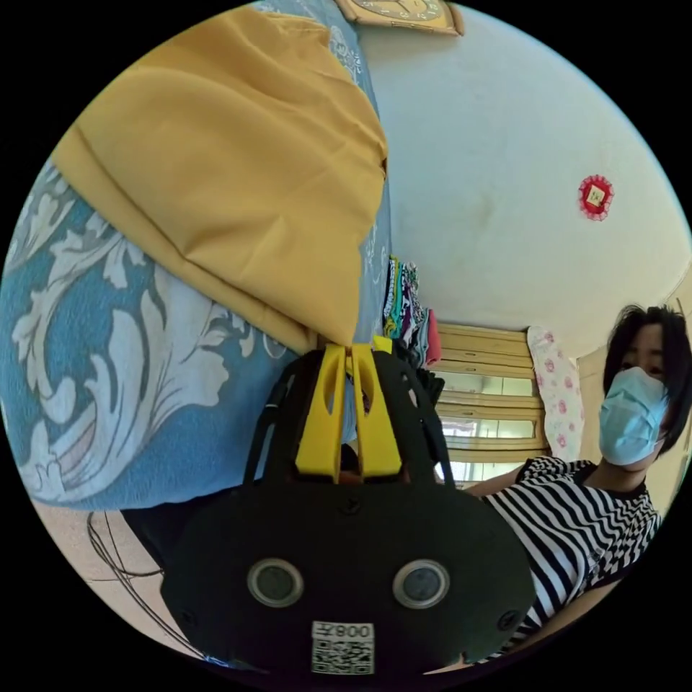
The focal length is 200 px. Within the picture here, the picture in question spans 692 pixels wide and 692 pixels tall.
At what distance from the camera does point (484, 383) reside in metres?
1.553

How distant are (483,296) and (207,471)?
1.740 m

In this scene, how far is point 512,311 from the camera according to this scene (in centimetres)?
137.6

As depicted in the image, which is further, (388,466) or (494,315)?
(494,315)

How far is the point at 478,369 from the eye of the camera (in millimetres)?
1560

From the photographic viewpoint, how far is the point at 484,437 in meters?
1.397

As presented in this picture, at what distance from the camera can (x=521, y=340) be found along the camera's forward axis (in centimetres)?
152.4

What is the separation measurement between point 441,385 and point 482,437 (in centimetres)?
84.6

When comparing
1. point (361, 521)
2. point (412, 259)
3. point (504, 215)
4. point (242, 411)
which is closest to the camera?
point (361, 521)

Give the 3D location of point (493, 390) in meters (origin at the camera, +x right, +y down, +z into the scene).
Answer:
(1.308, 0.356, 1.511)

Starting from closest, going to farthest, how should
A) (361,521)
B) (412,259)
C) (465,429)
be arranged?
1. (361,521)
2. (412,259)
3. (465,429)

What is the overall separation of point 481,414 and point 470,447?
0.297m

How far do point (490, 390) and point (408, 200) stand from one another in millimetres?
1638

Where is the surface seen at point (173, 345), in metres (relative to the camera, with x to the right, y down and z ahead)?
(-0.067, -0.002, 0.061)

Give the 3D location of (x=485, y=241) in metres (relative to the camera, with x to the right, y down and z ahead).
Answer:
(0.771, -0.607, 0.874)

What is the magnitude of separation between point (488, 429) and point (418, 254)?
5.041ft

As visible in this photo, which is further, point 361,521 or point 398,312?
point 398,312

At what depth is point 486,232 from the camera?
817 millimetres

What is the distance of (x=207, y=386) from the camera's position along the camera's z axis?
0.255 feet

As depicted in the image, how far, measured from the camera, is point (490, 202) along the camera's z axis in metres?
0.646

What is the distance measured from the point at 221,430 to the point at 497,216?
1.237 meters

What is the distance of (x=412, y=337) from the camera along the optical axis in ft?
4.256

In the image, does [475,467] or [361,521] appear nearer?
[361,521]
